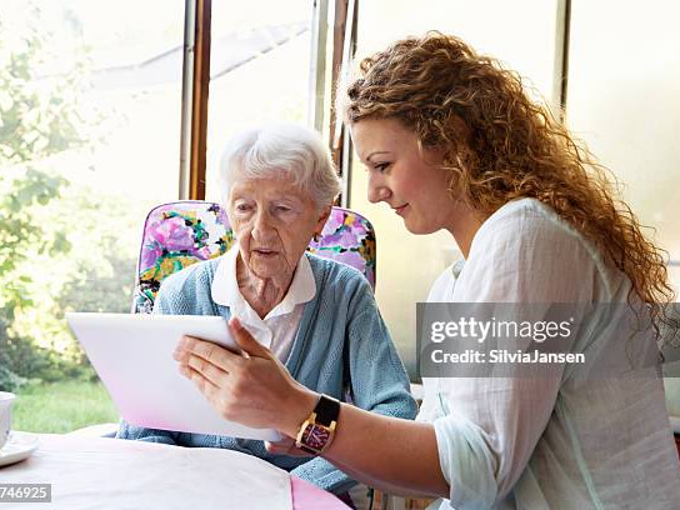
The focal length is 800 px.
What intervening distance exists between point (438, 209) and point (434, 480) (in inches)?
16.6

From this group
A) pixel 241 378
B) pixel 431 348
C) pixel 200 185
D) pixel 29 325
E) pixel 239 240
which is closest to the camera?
pixel 241 378

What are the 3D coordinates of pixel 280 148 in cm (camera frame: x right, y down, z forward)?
(-12, -21, 159)

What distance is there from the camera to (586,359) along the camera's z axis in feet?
3.42

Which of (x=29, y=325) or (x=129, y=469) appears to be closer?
(x=129, y=469)

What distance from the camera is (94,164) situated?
3.25 meters

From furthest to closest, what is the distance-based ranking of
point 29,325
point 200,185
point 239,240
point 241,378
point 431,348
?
point 29,325 > point 200,185 > point 239,240 > point 431,348 > point 241,378

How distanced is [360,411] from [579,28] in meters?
2.32

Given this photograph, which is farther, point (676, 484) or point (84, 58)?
point (84, 58)

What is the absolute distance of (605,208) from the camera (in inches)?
43.6

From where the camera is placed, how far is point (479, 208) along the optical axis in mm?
1154

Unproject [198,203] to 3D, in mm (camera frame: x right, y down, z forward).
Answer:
(-351, -128, 1977)

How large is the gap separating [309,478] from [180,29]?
1700 millimetres

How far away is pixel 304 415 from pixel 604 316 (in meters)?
0.41

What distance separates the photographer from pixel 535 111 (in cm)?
123

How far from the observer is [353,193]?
3.34m

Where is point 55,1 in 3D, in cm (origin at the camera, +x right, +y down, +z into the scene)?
(-104, -93, 294)

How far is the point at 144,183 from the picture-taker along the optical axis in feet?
10.8

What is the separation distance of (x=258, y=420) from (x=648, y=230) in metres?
2.23

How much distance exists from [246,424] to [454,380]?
28 cm

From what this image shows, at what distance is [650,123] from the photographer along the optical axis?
282 centimetres

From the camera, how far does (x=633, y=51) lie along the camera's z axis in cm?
283

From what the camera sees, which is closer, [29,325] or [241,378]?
[241,378]
